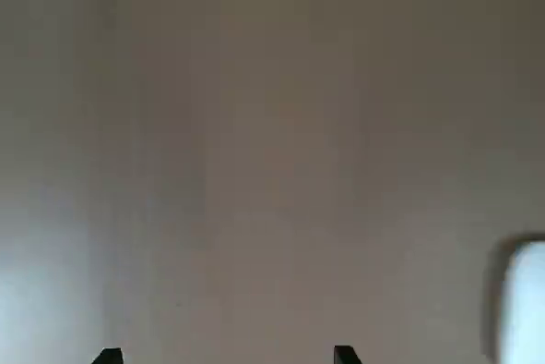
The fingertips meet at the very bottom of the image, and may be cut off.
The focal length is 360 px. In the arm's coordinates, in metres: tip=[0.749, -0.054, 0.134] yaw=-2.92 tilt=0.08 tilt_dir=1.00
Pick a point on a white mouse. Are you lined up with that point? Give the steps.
White mouse: at (522, 309)
Where the gripper would land: (249, 267)
Offset right in the picture ≈ 0.196 m
Offset up in the picture ≈ -0.026 m
Picture right, in the arm's axes = (cos(yaw), sin(yaw)) = (cos(-2.92), sin(-2.92)) = (-0.976, -0.220)
Picture up, in the arm's axes = (-sin(yaw), cos(yaw)) = (0.220, -0.976)
Move = offset right × picture right + offset up × picture up = 0.196 × (-0.976, -0.220) + (-0.026) × (0.220, -0.976) = (-0.197, -0.018) m
New position = tip + move = (0.749, -0.054) + (-0.197, -0.018) = (0.552, -0.072) m
Length of the move = √((-0.197)² + (-0.018)²) = 0.198 m
Lined up (within 0.02 m)? 0.198 ≥ 0.02, so no
